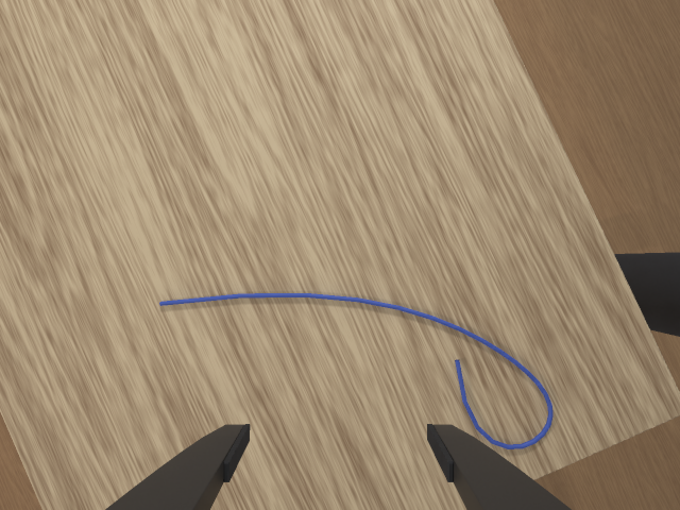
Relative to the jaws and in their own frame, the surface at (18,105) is 290 millimeters to the left, 207 millimeters up and 198 millimeters forward.
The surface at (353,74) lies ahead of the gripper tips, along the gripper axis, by 190 millimeters.
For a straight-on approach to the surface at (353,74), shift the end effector 13 millimeters to the right and 231 millimeters up.
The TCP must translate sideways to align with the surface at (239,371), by 88 millimeters to the left.
